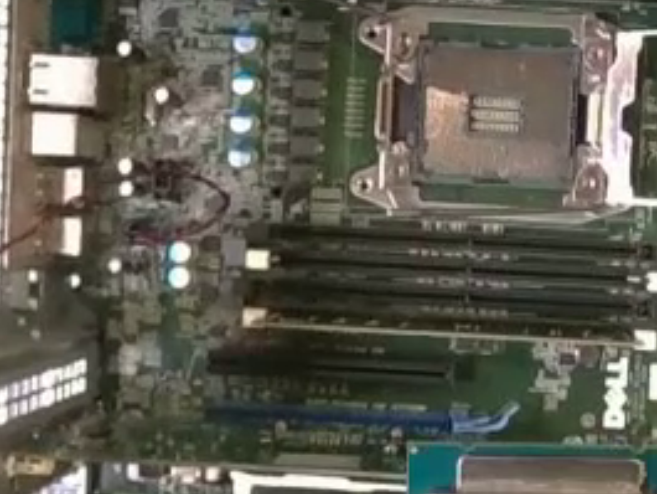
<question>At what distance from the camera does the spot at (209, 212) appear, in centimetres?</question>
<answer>37.4</answer>
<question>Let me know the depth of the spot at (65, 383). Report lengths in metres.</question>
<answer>0.355</answer>
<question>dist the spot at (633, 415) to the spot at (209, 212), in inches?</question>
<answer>6.9</answer>
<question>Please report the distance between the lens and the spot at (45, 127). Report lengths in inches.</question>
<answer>13.9</answer>
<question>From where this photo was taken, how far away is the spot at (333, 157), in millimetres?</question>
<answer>367</answer>
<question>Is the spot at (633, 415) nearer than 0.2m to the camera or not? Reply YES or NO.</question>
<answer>NO</answer>
